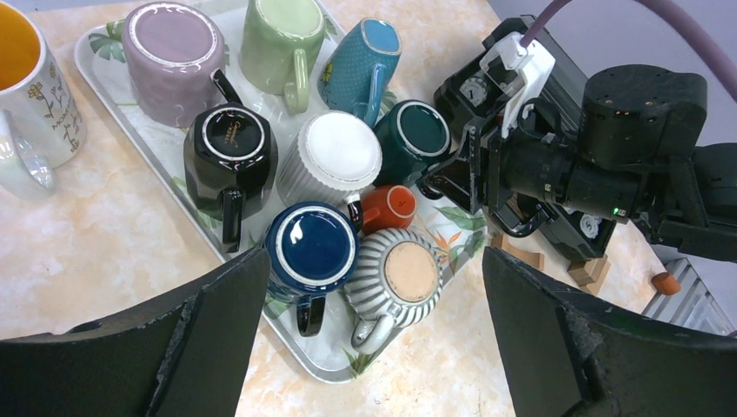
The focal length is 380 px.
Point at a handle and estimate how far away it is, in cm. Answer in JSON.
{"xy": [295, 89], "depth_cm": 43.0}
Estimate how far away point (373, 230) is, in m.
0.421
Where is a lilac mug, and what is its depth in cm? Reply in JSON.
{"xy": [172, 36], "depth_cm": 33.3}
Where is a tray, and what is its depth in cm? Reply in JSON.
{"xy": [331, 360], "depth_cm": 38.3}
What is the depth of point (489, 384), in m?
0.454
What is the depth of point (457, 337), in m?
0.457
